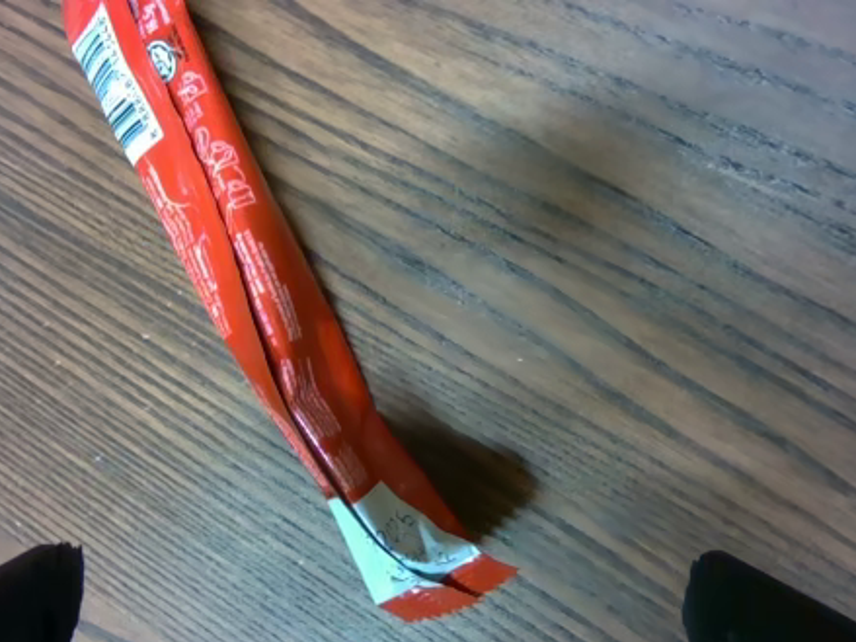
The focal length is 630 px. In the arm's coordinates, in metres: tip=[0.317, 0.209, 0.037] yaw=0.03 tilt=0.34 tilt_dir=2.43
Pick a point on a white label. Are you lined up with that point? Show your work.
White label: pixel (406, 553)
Spot straight below the gripper: (426, 498)
Error right in the picture ≈ -0.002 m
Error up in the picture ≈ -0.009 m
Picture right, in the arm's axes = (cos(yaw), sin(yaw)) = (cos(0.03), sin(0.03)) = (1.000, 0.030)
Picture up, in the arm's axes = (-sin(yaw), cos(yaw)) = (-0.030, 1.000)
Move = error right * picture right + error up * picture up = -0.002 * (1.000, 0.030) + (-0.009) * (-0.030, 1.000) = (-0.002, -0.009) m
Target = tip + move = (0.317, 0.209) + (-0.002, -0.009) = (0.315, 0.200) m
Length of the move = sqrt((-0.002)^2 + (-0.009)^2) = 0.009 m
Lined up (within 0.02 m)? 0.009 < 0.02, so yes
